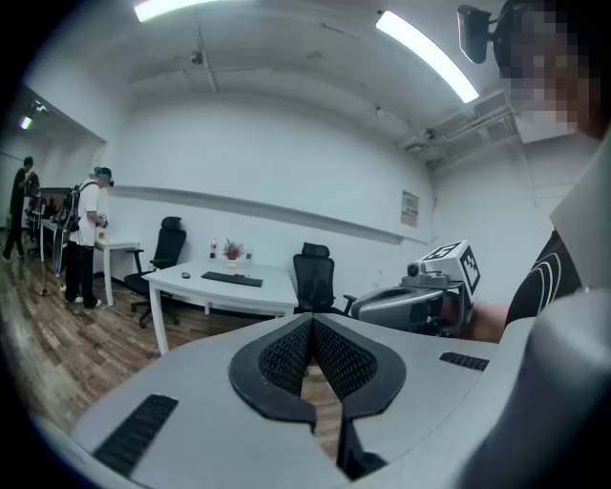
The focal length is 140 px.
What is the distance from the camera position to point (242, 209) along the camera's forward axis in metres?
1.63

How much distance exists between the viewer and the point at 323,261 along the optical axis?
5.433 feet

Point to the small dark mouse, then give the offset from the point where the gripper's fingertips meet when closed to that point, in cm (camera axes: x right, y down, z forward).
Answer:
[184,274], offset (-85.5, 15.4, 68.2)

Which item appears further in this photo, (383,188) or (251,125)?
(383,188)

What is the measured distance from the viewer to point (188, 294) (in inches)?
26.32

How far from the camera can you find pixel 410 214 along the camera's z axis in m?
2.08

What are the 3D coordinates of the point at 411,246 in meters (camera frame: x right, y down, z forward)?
(1.794, 0.048, 2.203)

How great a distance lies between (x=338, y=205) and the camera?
1.76 meters

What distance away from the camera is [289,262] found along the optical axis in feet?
5.89

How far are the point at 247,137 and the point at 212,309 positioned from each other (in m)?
2.23

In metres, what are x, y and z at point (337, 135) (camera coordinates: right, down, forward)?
(0.400, -1.540, 1.727)

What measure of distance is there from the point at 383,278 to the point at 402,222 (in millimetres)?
953

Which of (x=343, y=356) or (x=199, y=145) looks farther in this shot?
(x=199, y=145)

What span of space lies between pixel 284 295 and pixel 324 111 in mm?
2448

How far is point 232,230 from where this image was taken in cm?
161.5

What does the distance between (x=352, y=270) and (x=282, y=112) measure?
2.44m

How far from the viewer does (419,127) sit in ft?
5.00

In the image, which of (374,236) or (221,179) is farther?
(374,236)
